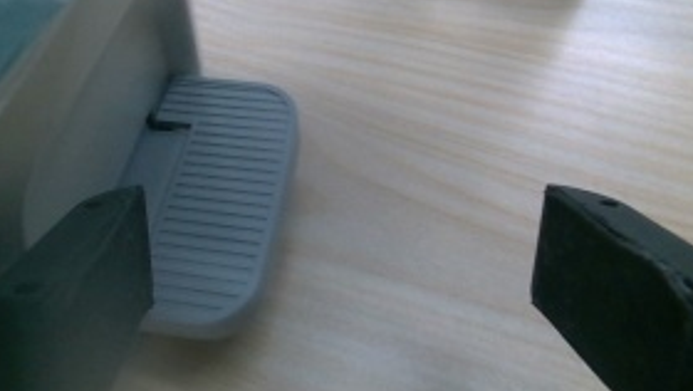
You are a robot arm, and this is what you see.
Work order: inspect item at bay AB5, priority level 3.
Camera distance of point <439, 171> (metres)?
0.170
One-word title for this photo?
Pedal
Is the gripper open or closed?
The gripper is open.
From the camera, how far is point <206, 107> (metres)?
0.162
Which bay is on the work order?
The work order lists bay AB5.
When you look at this photo, can you tell me which of the two, the grey foot pedal at <219, 194> or point <18, 275>, is positioned farther away from the camera that took it?
grey foot pedal at <219, 194>
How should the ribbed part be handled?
Press down gently on its ribbed top rather than pulling it sideways.
how far away is the grey foot pedal at <219, 194> from point <295, 87>
Report lengths in metres.
0.057
